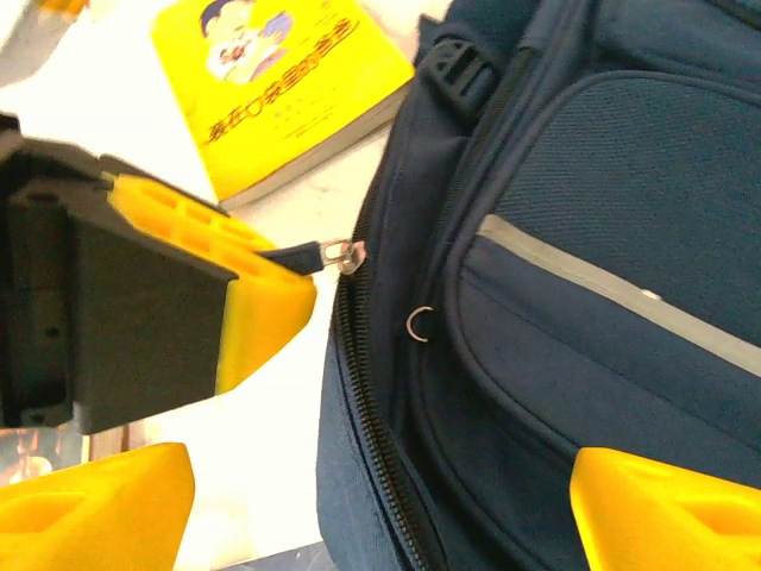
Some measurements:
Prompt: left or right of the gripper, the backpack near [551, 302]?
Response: right

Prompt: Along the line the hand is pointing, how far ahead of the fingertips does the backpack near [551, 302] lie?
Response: 7.0 centimeters

